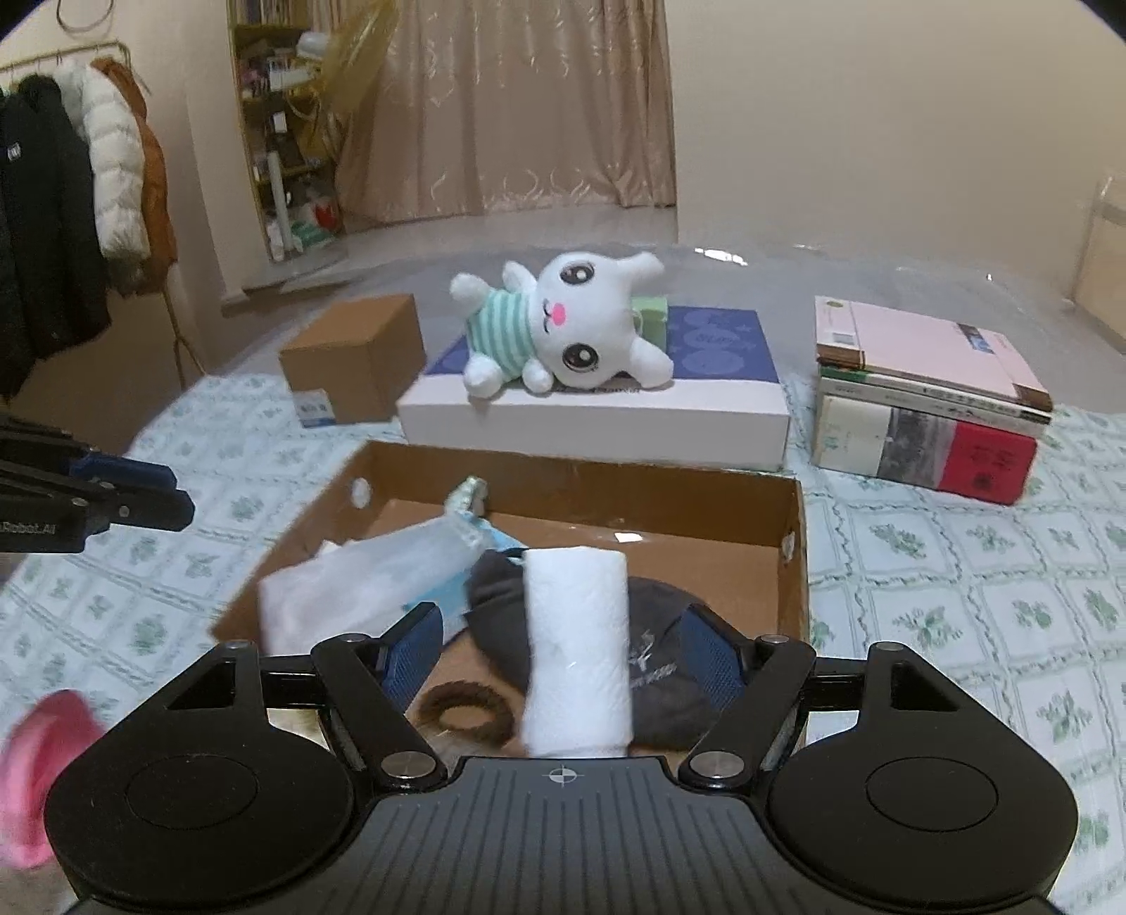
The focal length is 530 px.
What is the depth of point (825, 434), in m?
0.42
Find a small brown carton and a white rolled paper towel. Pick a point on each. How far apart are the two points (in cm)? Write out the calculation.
Small brown carton: pixel (352, 356), depth ~ 52.6 cm
White rolled paper towel: pixel (578, 648), depth ~ 25.4 cm
Offset across the image ~ 32.2 cm
Depth offset = 52.6 - 25.4 = 27.2 cm
Straight-line distance = sqrt(offset across the image**2 + depth offset**2) = sqrt(32.2**2 + 27.2**2) = 42.2 cm
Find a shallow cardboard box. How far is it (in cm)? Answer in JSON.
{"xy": [585, 486], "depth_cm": 37.9}
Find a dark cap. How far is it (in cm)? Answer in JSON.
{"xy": [655, 634], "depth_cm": 27.3}
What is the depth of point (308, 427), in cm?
58.0
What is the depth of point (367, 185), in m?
1.84
